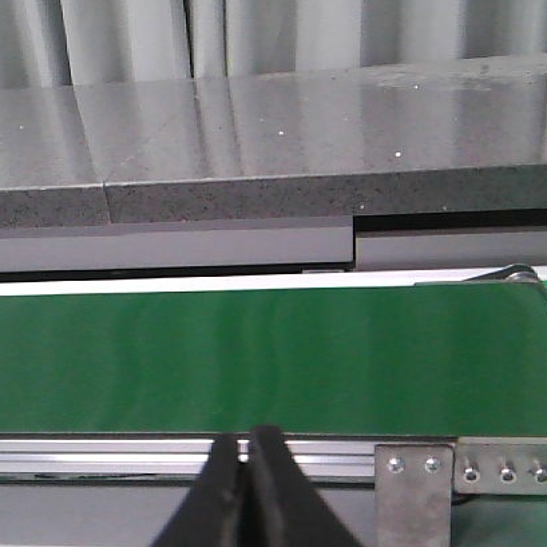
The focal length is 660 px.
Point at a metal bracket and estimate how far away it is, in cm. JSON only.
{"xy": [412, 472], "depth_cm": 29.3}
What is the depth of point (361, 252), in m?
0.608
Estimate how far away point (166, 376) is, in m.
0.349
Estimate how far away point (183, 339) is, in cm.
38.2
